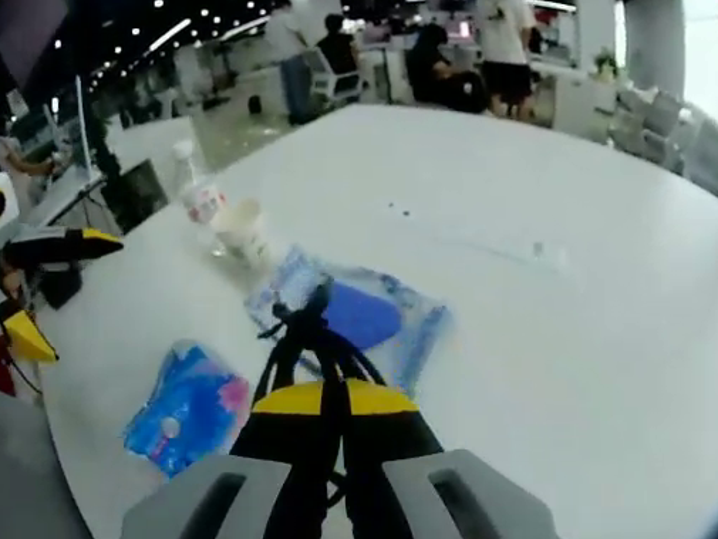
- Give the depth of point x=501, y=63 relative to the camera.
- I'd say 177.5cm.
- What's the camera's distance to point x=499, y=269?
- It's 33.2cm away.
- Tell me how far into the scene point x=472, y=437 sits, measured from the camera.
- Roughly 20.5cm from the viewpoint.
